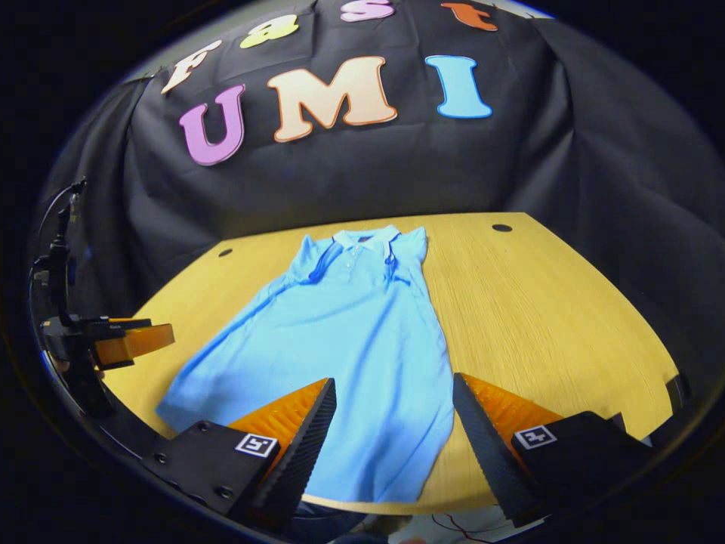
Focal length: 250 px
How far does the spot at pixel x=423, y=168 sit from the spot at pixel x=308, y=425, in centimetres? Around 70.2 cm, point to point.
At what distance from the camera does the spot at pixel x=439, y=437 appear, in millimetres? About 165 mm from the camera.
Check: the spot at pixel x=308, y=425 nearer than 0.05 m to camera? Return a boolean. false
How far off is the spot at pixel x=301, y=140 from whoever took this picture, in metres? The depth is 0.582 m.
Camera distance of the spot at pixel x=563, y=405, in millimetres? 145 mm.
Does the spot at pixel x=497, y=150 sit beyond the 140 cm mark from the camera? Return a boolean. false
